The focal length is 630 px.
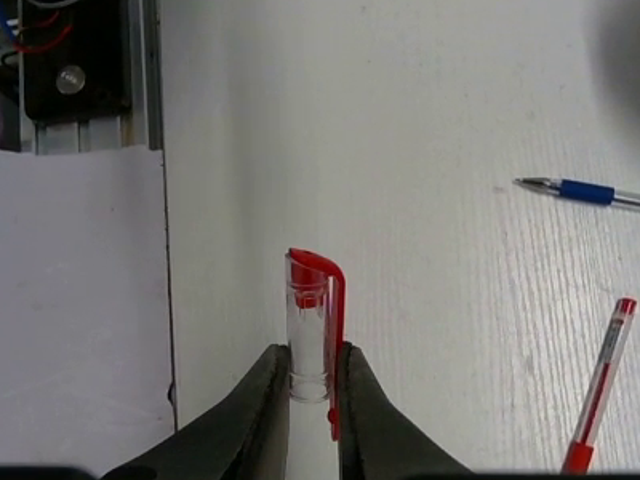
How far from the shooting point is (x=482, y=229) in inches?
14.31

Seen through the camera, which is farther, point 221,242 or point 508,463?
point 221,242

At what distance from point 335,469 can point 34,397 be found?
19.4 cm

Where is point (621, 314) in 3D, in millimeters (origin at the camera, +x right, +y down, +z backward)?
(168, 41, -338)

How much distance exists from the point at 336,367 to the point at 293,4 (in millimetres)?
329

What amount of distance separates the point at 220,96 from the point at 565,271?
0.24 m

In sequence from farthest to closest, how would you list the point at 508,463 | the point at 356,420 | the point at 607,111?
1. the point at 607,111
2. the point at 508,463
3. the point at 356,420

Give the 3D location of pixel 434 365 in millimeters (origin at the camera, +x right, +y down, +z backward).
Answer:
(66, 72, -353)

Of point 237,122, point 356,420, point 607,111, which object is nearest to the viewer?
point 356,420

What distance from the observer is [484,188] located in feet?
1.21

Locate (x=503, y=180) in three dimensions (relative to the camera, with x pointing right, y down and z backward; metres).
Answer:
(0.108, -0.035, -0.367)

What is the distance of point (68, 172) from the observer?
415mm

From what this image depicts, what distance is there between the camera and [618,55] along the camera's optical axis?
37.0 cm

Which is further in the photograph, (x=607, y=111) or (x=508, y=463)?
(x=607, y=111)

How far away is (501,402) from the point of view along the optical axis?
343 mm

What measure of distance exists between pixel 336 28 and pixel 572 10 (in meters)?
0.14

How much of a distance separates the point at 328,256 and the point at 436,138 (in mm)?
96

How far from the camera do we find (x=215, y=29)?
418mm

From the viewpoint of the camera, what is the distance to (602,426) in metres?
0.33

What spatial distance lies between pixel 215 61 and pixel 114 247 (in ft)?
0.44

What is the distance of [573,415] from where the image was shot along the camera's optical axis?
33.5 cm

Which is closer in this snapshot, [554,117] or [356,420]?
[356,420]

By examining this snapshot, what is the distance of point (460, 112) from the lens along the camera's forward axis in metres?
0.38
